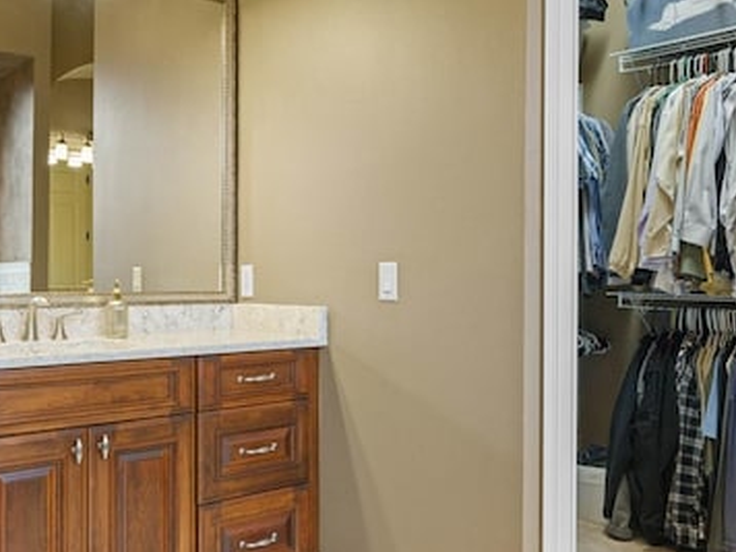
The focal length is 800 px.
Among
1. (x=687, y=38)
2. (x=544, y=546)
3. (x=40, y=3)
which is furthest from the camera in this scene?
(x=687, y=38)

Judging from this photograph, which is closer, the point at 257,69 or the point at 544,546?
the point at 544,546

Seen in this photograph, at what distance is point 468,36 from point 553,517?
131 centimetres

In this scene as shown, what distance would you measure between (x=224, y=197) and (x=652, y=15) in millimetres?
1887

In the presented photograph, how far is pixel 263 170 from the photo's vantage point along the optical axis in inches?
115

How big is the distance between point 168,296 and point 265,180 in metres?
0.55

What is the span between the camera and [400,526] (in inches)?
97.1

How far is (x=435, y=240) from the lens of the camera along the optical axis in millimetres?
2347

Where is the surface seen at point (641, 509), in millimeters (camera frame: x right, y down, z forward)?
(1102, 945, 3336)

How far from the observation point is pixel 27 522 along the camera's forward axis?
2.03 metres

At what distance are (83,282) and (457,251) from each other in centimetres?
128

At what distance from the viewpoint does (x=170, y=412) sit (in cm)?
233

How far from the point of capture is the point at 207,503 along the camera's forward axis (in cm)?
242

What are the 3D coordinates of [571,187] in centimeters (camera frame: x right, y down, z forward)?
(52, -23, 209)

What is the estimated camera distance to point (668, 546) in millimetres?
3319

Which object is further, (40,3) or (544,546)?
(40,3)

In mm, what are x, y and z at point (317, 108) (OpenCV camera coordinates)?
(-175, -569, 2715)

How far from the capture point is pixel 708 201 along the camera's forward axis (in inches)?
116

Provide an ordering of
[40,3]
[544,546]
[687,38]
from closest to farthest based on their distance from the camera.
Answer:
[544,546] → [40,3] → [687,38]

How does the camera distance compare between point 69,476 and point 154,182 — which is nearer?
point 69,476

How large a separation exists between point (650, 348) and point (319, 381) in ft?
4.93

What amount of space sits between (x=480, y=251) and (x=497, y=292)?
4.9 inches

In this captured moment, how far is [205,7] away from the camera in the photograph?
2968 millimetres
